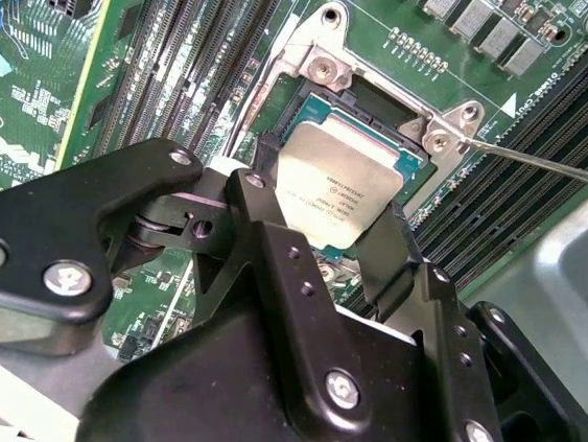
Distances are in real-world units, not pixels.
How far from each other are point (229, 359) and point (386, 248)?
3.31 inches

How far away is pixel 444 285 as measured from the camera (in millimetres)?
116

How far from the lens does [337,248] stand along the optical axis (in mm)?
162

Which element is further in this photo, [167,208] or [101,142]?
[101,142]

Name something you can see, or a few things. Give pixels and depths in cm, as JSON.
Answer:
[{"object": "thin metal locking lever", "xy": [545, 164], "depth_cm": 10.8}, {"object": "cpu", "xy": [337, 183], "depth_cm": 14.5}]

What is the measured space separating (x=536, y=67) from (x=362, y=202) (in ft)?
0.227

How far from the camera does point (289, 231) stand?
0.092 metres

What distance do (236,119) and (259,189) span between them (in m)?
0.043

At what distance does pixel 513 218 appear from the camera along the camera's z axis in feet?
0.525

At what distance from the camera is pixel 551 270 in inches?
6.38

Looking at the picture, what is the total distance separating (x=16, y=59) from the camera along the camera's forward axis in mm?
131

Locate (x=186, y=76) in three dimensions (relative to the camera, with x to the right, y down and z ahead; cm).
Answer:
(-3.4, -4.6, 13.1)

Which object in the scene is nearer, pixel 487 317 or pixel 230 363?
pixel 230 363

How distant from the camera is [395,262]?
13.0cm

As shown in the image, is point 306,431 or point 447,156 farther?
point 447,156

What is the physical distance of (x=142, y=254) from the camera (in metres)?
0.106

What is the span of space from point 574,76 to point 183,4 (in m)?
0.120

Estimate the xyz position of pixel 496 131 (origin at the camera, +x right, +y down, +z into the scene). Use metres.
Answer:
(0.070, -0.031, 0.142)
